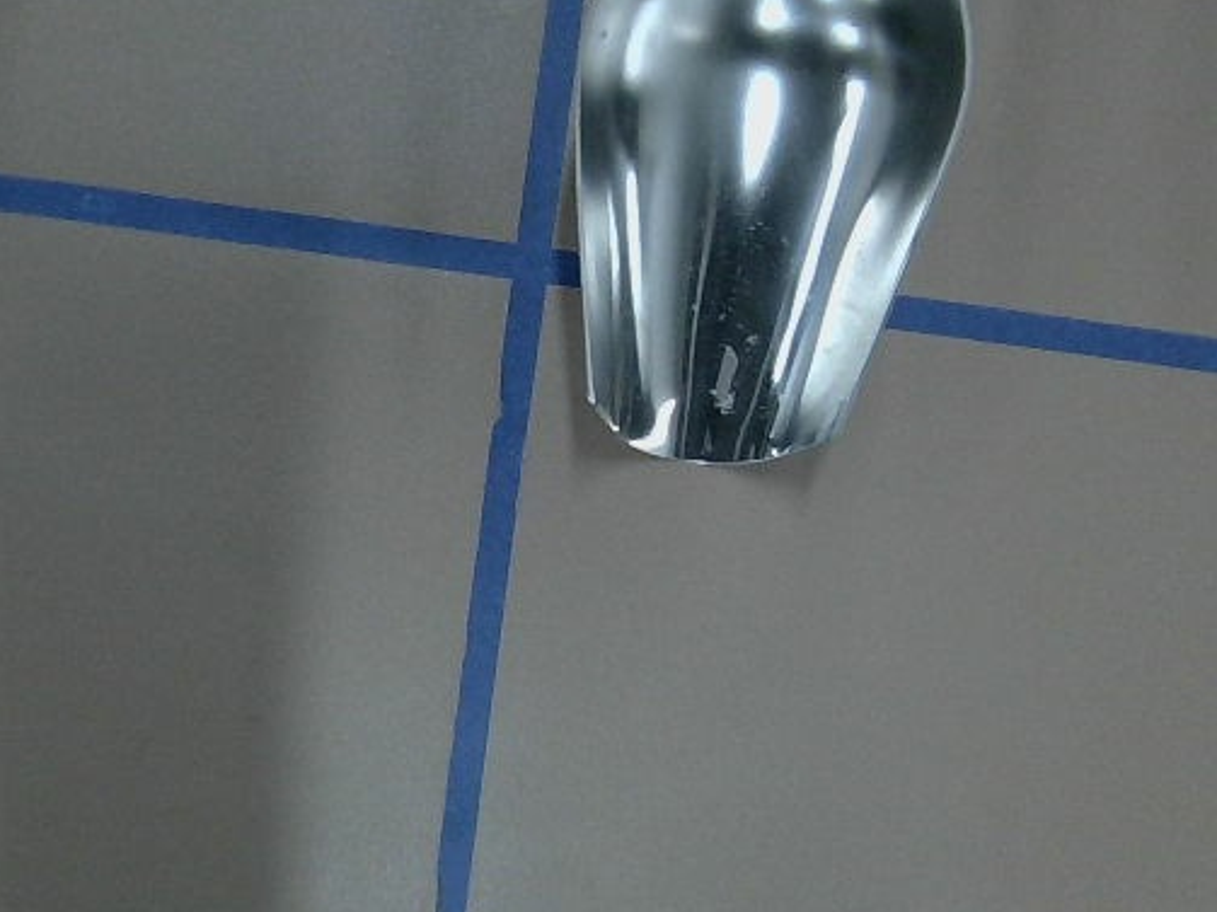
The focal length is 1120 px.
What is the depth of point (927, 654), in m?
0.329
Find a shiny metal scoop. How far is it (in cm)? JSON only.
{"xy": [777, 76], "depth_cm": 27.4}
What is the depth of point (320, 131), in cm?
30.9
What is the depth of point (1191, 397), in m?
0.327
